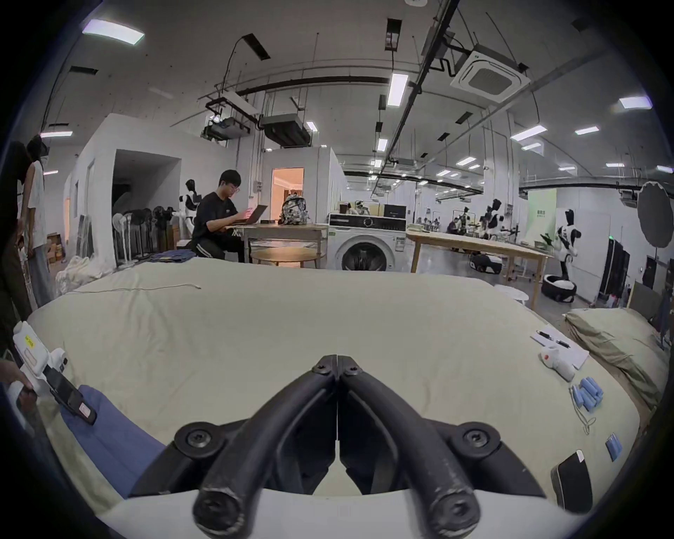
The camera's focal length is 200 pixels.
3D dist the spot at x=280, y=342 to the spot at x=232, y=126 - 6.31 meters
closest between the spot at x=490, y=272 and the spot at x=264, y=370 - the spot at x=264, y=370
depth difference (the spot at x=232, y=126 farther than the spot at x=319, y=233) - 2.55 meters
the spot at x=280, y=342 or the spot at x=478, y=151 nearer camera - the spot at x=280, y=342
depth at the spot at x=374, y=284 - 0.83 meters
